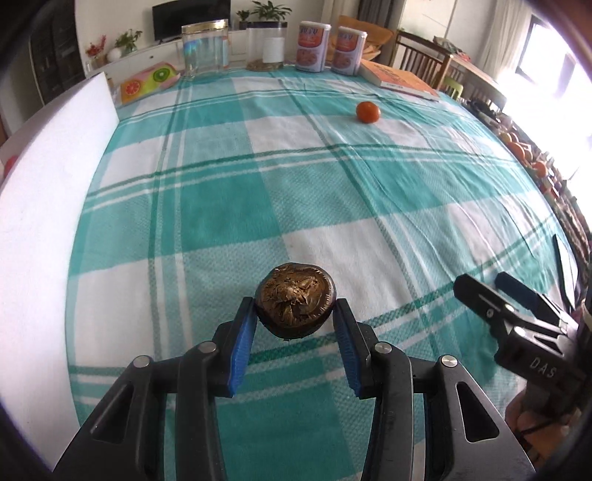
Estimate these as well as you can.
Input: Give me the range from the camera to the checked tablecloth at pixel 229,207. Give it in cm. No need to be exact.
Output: Roughly 18 cm from the viewpoint.
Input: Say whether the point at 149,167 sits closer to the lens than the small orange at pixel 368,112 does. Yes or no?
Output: Yes
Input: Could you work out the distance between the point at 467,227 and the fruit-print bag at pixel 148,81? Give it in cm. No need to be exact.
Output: Straight line: 55 cm.
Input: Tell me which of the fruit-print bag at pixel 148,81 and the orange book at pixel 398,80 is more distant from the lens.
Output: The orange book is the farther one.
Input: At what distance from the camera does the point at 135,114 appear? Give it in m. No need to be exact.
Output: Depth: 0.26 m.
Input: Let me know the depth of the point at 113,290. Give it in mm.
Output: 128 mm from the camera.
